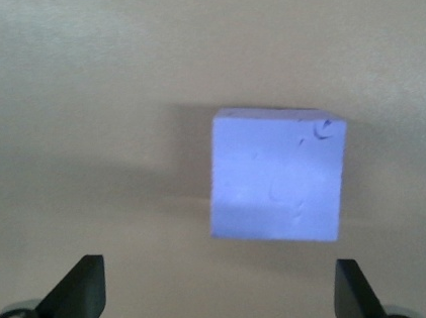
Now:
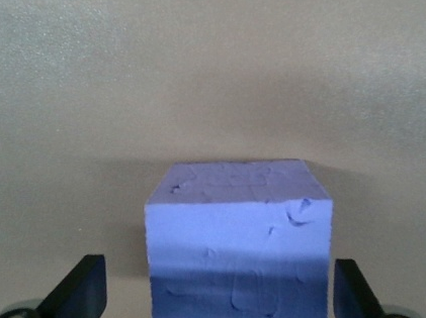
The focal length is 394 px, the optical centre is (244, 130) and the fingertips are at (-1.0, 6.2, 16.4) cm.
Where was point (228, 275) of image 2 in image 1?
[268, 172]
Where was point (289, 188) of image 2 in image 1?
[315, 115]
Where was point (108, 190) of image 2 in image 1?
[173, 127]
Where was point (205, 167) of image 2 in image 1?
[251, 108]
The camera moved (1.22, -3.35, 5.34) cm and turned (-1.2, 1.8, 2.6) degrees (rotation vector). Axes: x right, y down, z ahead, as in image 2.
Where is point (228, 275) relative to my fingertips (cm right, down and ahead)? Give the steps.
Same point in image 1: (268, 172)
Lens distortion: small
Corrected for the turn = (268, 172) rotated by (1.2, -1.8, -2.6) degrees = (257, 163)
Shift in y = 163 - 275 = -112 px
Pixels from centre = 163 - 130 = 33 px
Depth = (focal length * move down - pixels from centre * move ahead) / shift = (394 * (-3.35) - 33 * 5.34) / (-112) = (-1319.9 - 176.22) / (-112) = -1496.12 / (-112) = 13.4 cm
Right of the camera = (x - centre x) * depth / focal length = (228 - 244) * 13.4 / 394 = -0.5 cm
Down from the camera = (y - centre y) * depth / focal length = (275 - 130) * 13.4 / 394 = 4.9 cm
Offset = (right, down, depth) - fingertips = (-0.5, 4.9, 13.4) - (-1.0, 6.2, 16.4) = (0.5, -1.3, -3.0) cm
Between the fingers? maybe
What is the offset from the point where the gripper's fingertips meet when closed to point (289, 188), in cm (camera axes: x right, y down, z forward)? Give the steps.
Same point in image 1: (315, 115)
Lens distortion: small
Corrected for the turn = (315, 115) rotated by (1.2, -1.8, -2.6) degrees = (301, 104)
Shift in y = 104 - 188 = -84 px
Pixels from centre = 104 - 130 = -26 px
Depth = (focal length * move down - pixels from centre * move ahead) / shift = (394 * (-3.35) - (-26) * 5.34) / (-84) = (-1319.9 - (-138.84)) / (-84) = -1181.06 / (-84) = 14.1 cm
Right of the camera = (x - centre x) * depth / focal length = (289 - 244) * 14.1 / 394 = 1.6 cm
Down from the camera = (y - centre y) * depth / focal length = (188 - 130) * 14.1 / 394 = 2.1 cm
Offset = (right, down, depth) - fingertips = (1.6, 2.1, 14.1) - (-1.0, 6.2, 16.4) = (2.6, -4.1, -2.3) cm
Between the fingers? no
